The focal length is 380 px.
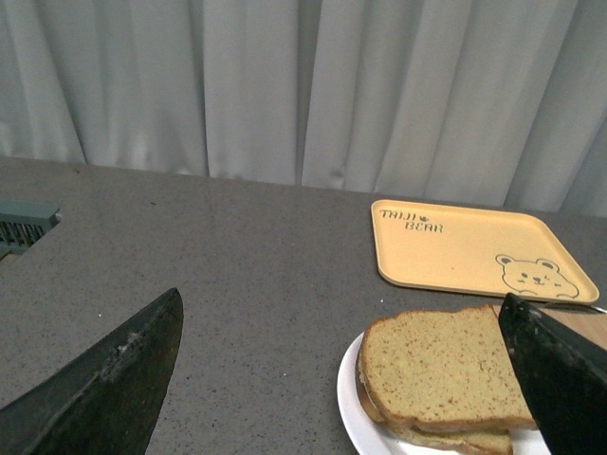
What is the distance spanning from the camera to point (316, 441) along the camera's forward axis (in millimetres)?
332

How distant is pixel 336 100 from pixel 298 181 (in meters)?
0.177

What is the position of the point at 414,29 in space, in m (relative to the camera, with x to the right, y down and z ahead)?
(0.170, -0.309, 0.572)

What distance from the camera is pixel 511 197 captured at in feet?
2.449

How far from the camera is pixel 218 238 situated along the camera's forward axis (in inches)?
23.05

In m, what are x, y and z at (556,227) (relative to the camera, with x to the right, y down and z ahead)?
(0.464, -0.009, 0.688)

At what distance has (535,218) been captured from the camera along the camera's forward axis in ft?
2.221

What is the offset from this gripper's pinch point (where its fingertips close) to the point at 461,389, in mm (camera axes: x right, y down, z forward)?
(121, 111, 210)

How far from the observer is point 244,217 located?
0.641m

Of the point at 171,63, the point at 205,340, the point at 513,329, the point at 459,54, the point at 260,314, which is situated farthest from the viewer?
the point at 171,63

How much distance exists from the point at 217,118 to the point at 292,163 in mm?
160

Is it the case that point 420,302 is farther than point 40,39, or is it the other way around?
point 40,39

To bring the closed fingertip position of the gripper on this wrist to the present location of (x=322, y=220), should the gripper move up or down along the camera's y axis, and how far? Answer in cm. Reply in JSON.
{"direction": "up", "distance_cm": 4.0}

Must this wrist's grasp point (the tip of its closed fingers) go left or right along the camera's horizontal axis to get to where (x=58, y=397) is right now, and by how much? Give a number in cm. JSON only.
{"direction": "left", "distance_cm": 5.1}

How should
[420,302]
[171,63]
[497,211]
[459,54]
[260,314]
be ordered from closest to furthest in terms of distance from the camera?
[260,314] < [420,302] < [459,54] < [171,63] < [497,211]

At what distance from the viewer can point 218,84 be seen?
0.653m

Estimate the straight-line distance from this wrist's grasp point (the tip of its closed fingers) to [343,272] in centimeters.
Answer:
43.7

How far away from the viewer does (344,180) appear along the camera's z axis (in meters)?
0.735

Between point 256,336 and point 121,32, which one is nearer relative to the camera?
point 256,336

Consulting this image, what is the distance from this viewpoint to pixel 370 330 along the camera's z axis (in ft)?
1.170

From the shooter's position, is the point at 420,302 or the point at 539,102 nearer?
the point at 420,302

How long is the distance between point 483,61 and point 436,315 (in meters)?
0.445

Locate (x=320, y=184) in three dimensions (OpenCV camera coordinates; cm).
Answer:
(3.3, -9.5, 74.0)

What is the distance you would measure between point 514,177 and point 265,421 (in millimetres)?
648

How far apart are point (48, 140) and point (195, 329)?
0.565m

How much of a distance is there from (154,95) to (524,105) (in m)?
0.632

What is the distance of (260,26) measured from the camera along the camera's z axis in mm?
592
